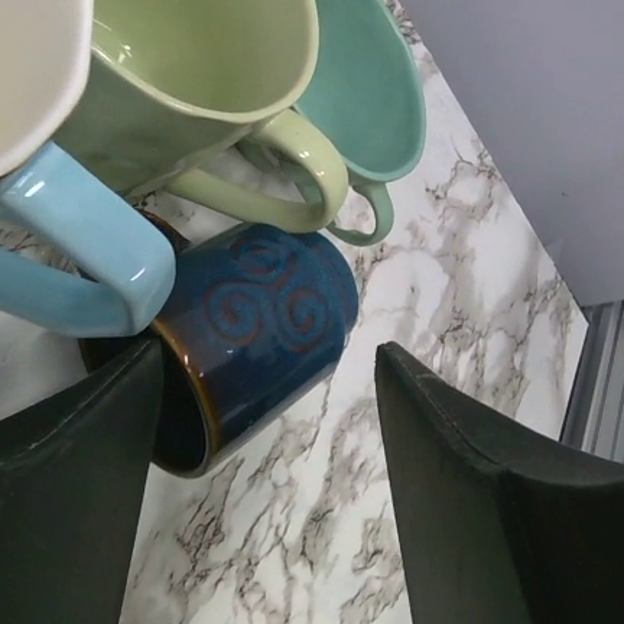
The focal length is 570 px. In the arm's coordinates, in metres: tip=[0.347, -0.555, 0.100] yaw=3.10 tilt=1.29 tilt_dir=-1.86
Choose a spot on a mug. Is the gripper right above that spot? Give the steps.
Mug: at (207, 28)
Where the gripper would land: (247, 360)
Offset right in the image: about -0.016 m
Offset up in the image: about 0.107 m
Image right, in the arm's axes = (cos(yaw), sin(yaw)) = (cos(3.10), sin(3.10)) = (-0.999, 0.042)
Image up, in the arm's axes = (-sin(yaw), cos(yaw)) = (-0.042, -0.999)
Move = offset right * image right + offset up * image up = -0.016 * (-0.999, 0.042) + 0.107 * (-0.042, -0.999) = (0.011, -0.108) m
Target = tip + move = (0.347, -0.555) + (0.011, -0.108) = (0.358, -0.663) m
Distance to move = sqrt(0.011^2 + (-0.108)^2) = 0.109 m
Lined up (within 0.02 m)? 0.109 >= 0.02, so no
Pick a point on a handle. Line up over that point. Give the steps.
Handle: at (52, 197)
Where the gripper would land: (247, 360)
Offset right in the image: about -0.067 m
Offset up in the image: about 0.013 m
Image right, in the arm's axes = (cos(yaw), sin(yaw)) = (cos(3.10), sin(3.10)) = (-0.999, 0.042)
Image up, in the arm's axes = (-sin(yaw), cos(yaw)) = (-0.042, -0.999)
Move = offset right * image right + offset up * image up = -0.067 * (-0.999, 0.042) + 0.013 * (-0.042, -0.999) = (0.066, -0.016) m
Target = tip + move = (0.347, -0.555) + (0.066, -0.016) = (0.413, -0.571) m
Distance to move = sqrt(0.066^2 + (-0.016)^2) = 0.068 m
Already lined up (within 0.02 m)? 0.068 >= 0.02, so no
